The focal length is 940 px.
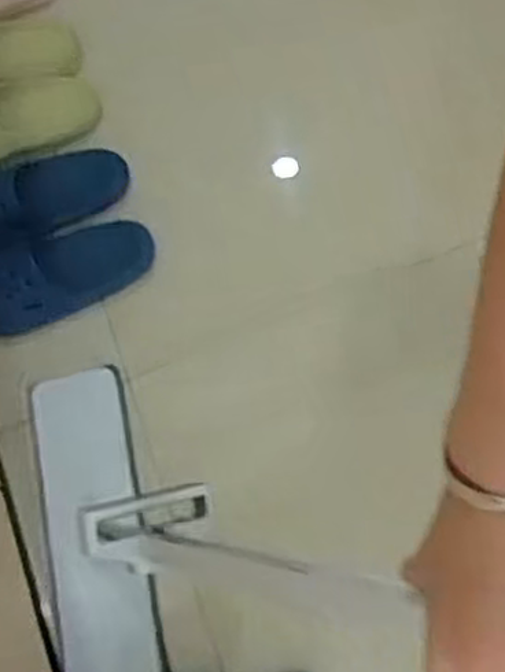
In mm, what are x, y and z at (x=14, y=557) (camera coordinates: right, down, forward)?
(-227, 210, 995)

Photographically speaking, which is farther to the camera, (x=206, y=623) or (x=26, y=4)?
(x=26, y=4)

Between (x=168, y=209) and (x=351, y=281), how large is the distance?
0.25 m

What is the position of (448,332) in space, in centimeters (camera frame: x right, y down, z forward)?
(24.1, -0.4, 114.6)

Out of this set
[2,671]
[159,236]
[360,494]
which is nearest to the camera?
[2,671]

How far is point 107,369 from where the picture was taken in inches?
45.67

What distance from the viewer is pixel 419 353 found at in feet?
3.76

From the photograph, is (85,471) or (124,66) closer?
(85,471)

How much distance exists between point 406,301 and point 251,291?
0.19 metres

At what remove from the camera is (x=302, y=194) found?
3.964 ft

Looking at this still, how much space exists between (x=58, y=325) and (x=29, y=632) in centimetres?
35.8

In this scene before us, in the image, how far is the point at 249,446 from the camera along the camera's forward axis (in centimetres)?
112.4

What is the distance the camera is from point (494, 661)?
0.42 m

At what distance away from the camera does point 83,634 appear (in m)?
1.11

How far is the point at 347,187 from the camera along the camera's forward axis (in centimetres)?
120.8

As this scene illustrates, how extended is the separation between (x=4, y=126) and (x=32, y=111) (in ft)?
0.13

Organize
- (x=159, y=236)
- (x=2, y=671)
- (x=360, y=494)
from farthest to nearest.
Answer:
(x=159, y=236)
(x=360, y=494)
(x=2, y=671)

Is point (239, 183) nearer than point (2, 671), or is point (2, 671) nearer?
point (2, 671)

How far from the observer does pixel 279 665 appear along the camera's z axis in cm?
110.6

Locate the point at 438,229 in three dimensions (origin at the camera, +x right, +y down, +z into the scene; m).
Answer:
(0.236, -0.134, 1.170)

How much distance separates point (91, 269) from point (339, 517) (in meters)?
0.42

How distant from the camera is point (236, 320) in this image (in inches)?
46.23

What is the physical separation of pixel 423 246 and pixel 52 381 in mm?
475
